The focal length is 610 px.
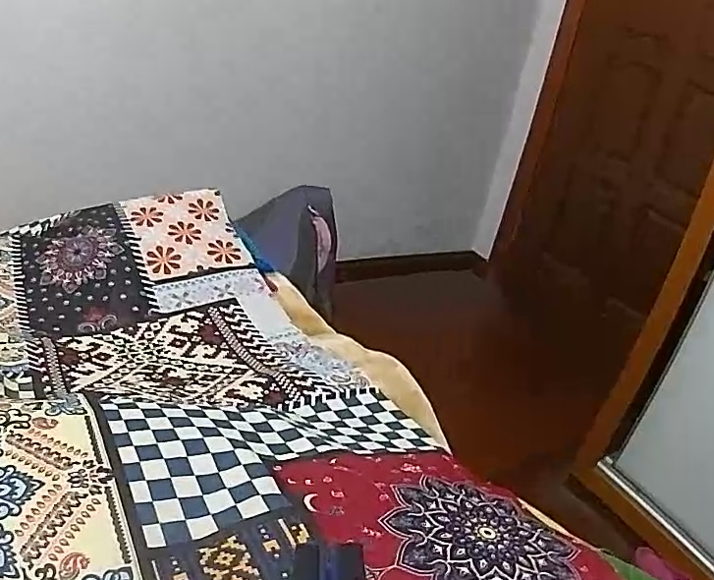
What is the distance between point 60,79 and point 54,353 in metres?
0.913

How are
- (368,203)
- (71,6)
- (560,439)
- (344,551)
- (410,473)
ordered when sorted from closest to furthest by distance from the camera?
(344,551)
(410,473)
(71,6)
(560,439)
(368,203)

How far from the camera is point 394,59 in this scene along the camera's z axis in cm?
168.2

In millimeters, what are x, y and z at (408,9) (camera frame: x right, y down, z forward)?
(151, -822, 1618)

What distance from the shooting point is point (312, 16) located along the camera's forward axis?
1461 millimetres

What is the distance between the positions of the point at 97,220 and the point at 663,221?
5.177 ft

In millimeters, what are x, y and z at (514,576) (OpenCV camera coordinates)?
(86, 150, 289)

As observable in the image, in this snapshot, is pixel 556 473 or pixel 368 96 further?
pixel 368 96

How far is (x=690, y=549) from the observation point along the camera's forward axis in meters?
1.056

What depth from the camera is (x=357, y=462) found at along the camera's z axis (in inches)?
14.54

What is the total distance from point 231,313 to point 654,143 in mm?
1537

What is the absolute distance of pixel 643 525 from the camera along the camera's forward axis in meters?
1.142

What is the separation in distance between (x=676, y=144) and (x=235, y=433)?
169.1 cm

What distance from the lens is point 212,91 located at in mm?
1410

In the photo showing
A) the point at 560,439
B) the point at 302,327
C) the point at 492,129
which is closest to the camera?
the point at 302,327

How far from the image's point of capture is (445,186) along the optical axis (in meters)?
2.084

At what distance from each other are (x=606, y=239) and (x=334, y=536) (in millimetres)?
1770

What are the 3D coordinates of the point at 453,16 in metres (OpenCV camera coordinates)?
(0.296, -0.857, 1.721)

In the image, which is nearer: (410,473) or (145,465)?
(145,465)

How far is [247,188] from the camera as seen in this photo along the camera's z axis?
160.7cm

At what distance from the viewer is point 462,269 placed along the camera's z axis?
2.310m

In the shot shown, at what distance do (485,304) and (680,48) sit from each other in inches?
44.02
